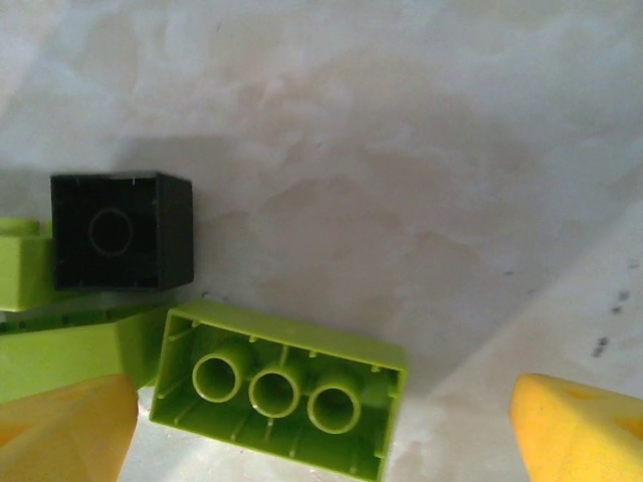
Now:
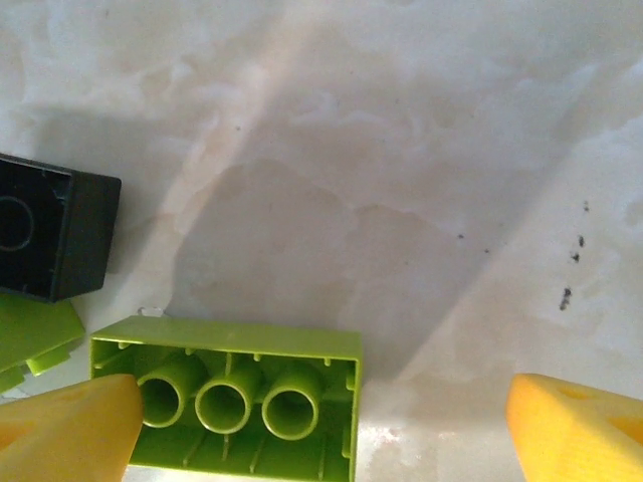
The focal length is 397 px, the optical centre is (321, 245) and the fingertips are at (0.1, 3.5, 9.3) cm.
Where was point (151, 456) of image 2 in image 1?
[203, 426]
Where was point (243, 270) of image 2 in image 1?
[303, 273]
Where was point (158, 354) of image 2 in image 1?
[221, 338]
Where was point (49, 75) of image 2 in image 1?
[159, 74]
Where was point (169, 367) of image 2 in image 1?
[230, 350]
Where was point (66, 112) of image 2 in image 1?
[168, 110]
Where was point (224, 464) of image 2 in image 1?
[267, 445]
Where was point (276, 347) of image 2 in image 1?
[330, 347]
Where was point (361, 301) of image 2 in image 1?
[406, 318]
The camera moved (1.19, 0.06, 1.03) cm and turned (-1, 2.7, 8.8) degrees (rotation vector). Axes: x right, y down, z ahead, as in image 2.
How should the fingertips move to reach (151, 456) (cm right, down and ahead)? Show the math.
Same point in image 1: (203, 426)
Lens distortion: small
With the camera's turn undone = (203, 426) rotated by (1, -2.7, -8.8) degrees = (212, 437)
Disparity in x = 212 − 151 = 61 px
Pixels from centre = 212 − 321 = -109 px
Depth = (focal length × move right − pixels from centre × move ahead) / disparity = (397 × 1.19 − (-109) × 1.03) / 61 = (472.43 − (-112.27)) / 61 = 584.7 / 61 = 9.6 cm
Right of the camera ≈ -4.2 cm
Down from the camera ≈ 5.2 cm
Offset = (right, down, depth) − fingertips = (-4.2, 5.2, 9.6) − (0.1, 3.5, 9.3) = (-4.3, 1.7, 0.3) cm
Would closing now pinch that exact spot? maybe
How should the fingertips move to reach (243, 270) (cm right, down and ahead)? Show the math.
Same point in image 1: (303, 273)
Lens distortion: small
With the camera's turn undone = (303, 273) rotated by (1, -2.7, -8.8) degrees = (288, 270)
Disparity in x = 288 − 243 = 45 px
Pixels from centre = 288 − 321 = -33 px
Depth = (focal length × move right − pixels from centre × move ahead) / disparity = (397 × 1.19 − (-33) × 1.03) / 45 = (472.43 − (-33.99)) / 45 = 506.42 / 45 = 11.3 cm
Right of the camera = (x − centre x) × depth / focal length = (243 − 321) × 11.3 / 397 = -2.2 cm
Down from the camera = (y − centre y) × depth / focal length = (270 − 245) × 11.3 / 397 = 0.7 cm
Offset = (right, down, depth) − fingertips = (-2.2, 0.7, 11.3) − (0.1, 3.5, 9.3) = (-2.3, -2.8, 2.0) cm
Would closing now pinch that exact spot? no
